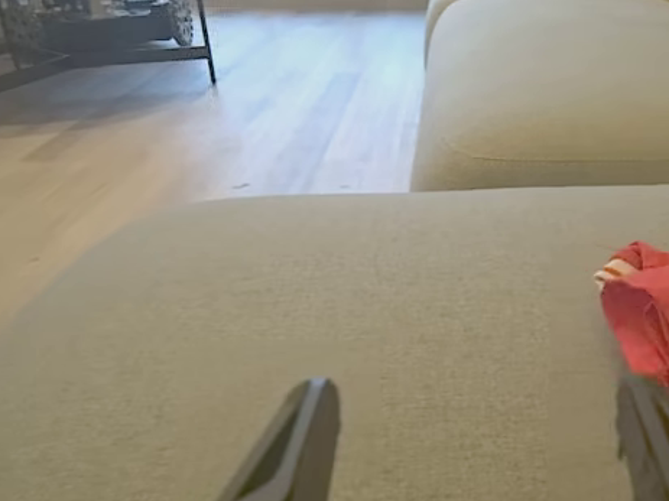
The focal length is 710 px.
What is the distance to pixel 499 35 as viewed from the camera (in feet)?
3.77

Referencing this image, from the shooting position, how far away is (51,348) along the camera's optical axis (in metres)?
0.39

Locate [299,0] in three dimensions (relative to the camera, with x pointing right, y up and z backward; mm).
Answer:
(-156, 1274, -3896)

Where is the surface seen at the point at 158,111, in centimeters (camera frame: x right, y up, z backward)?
(-49.4, 39.2, -223.2)

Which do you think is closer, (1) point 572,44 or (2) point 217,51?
(1) point 572,44

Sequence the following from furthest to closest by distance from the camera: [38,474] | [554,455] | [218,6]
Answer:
[218,6] → [38,474] → [554,455]

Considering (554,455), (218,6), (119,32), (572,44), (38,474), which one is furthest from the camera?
(218,6)

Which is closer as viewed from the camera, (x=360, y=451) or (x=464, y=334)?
(x=360, y=451)

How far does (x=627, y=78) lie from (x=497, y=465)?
2.385ft

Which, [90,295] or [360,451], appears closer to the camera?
[360,451]

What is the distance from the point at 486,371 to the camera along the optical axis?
310mm

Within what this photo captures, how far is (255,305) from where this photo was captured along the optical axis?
393 millimetres

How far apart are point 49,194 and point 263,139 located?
1.749 feet

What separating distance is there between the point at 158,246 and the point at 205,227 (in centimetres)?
3.5

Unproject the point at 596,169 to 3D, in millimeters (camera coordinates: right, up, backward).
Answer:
(263, 84, -695)

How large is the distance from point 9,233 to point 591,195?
4.320 ft

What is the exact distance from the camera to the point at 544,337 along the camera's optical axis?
328 millimetres

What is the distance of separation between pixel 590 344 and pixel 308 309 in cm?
14.8

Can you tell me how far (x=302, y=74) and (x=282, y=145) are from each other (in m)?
0.74

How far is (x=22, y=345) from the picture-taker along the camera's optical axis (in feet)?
1.33

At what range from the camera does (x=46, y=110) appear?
7.569 ft

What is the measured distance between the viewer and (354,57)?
2.79 meters

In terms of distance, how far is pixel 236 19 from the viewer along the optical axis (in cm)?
359.4
